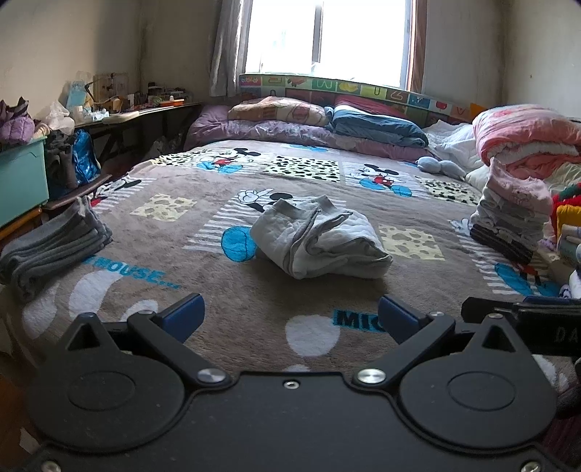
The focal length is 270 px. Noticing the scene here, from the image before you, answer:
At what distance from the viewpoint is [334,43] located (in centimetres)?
156.4

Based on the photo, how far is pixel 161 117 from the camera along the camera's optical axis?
1834 mm

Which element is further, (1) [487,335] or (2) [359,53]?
(2) [359,53]

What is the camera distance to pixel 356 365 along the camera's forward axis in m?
0.28

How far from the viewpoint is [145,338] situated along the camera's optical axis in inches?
2.79

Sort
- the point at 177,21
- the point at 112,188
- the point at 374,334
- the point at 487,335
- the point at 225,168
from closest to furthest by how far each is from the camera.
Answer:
the point at 487,335
the point at 374,334
the point at 112,188
the point at 225,168
the point at 177,21

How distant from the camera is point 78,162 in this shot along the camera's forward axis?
959 millimetres

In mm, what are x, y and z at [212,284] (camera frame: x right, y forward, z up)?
(-117, 383, -75)

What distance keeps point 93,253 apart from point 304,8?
6.582ft

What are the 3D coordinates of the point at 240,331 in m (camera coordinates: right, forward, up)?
(-0.063, 0.314, -0.121)

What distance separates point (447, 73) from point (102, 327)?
213.2cm

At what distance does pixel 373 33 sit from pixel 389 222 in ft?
5.58

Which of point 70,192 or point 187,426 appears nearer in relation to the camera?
point 187,426

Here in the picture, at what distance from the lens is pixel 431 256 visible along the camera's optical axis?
50.5 centimetres

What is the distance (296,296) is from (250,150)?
0.95m

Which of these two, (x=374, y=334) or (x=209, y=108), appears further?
(x=209, y=108)

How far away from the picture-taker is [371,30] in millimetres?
1483

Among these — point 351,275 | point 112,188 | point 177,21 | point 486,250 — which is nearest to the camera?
point 351,275

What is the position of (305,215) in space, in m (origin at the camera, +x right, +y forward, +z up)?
(0.022, 0.427, 0.029)

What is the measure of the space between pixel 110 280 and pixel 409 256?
54.3 cm

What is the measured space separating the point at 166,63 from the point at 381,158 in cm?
175.1

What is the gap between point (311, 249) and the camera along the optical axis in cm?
40.4

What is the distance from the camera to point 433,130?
1.49 meters
